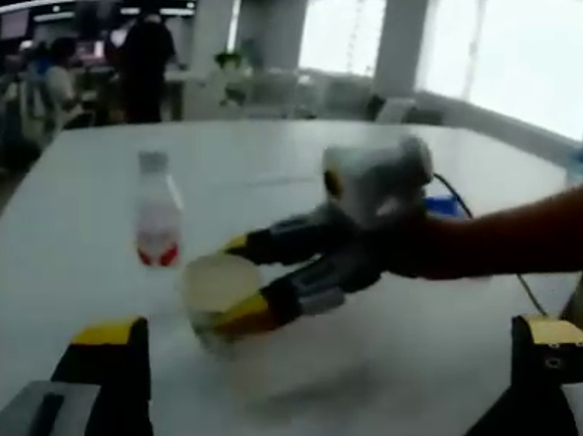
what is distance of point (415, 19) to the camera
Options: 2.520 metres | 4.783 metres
2.520 metres
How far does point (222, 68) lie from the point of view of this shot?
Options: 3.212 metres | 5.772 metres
3.212 metres
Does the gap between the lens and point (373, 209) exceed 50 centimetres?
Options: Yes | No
No
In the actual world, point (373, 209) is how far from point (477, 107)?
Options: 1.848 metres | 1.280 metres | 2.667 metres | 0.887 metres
2.667 metres
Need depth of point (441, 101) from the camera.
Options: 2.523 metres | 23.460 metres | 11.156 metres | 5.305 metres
2.523 metres
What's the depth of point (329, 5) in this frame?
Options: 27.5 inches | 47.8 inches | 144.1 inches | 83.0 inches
144.1 inches
